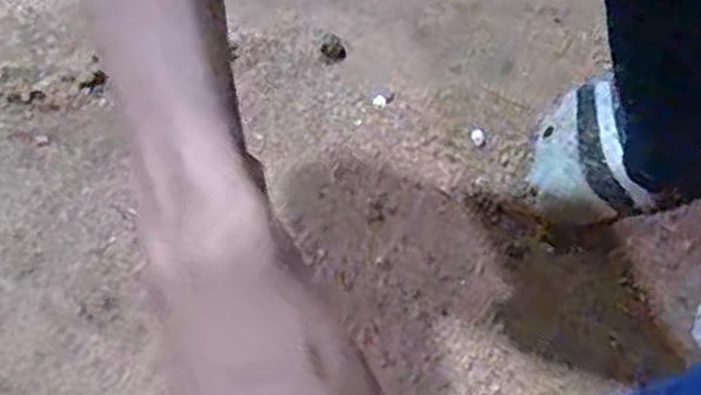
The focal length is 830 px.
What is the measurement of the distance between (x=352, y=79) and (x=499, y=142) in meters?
0.116

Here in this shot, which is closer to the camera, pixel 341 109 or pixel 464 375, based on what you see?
pixel 464 375

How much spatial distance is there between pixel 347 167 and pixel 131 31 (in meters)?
0.264

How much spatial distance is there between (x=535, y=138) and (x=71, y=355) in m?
0.325

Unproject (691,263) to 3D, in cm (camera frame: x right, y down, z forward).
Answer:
(20.8, 4.0, 50.6)

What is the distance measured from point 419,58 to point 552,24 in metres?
0.102

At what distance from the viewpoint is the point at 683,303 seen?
1.638ft

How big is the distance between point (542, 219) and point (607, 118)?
78mm

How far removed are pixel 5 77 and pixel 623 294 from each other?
45.6cm

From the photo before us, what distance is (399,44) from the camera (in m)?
0.603

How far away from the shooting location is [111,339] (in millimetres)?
514

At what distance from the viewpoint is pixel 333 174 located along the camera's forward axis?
0.560m

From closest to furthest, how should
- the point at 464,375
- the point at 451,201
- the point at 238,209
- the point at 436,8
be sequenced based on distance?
the point at 238,209
the point at 464,375
the point at 451,201
the point at 436,8

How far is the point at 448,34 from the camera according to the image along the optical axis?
604 mm

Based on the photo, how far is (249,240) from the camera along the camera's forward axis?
27.1cm

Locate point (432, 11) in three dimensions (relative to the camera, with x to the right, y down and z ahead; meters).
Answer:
(0.061, -0.140, 0.615)

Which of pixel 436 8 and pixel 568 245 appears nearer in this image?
pixel 568 245

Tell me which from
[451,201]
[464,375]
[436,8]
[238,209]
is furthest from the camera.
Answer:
[436,8]

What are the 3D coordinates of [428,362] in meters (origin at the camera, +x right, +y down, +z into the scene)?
(0.046, 0.098, 0.496)

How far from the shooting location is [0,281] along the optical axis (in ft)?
1.745

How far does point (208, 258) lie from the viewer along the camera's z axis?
274mm

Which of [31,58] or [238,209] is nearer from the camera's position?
[238,209]

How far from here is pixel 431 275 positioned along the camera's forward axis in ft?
1.710
